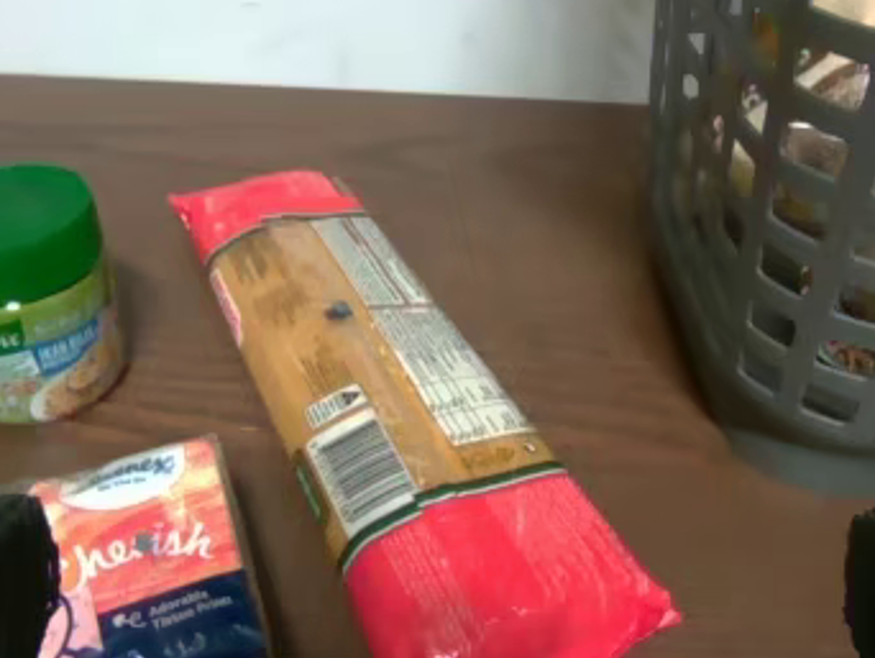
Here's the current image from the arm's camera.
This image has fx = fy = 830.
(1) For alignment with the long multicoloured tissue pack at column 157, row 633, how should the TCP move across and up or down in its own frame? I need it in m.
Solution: It's 0.07 m left and 0.10 m down in the gripper's frame.
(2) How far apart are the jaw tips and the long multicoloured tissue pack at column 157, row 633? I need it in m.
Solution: About 0.14 m straight-line.
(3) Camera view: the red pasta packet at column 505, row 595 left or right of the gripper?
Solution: My answer: right.
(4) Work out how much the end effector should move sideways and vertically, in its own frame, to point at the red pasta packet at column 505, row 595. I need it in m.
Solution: To line the gripper up with the red pasta packet at column 505, row 595 in its own frame, it should move 0.02 m right and 0.12 m down.
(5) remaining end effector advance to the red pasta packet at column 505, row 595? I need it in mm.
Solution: 100 mm in the pointing direction.
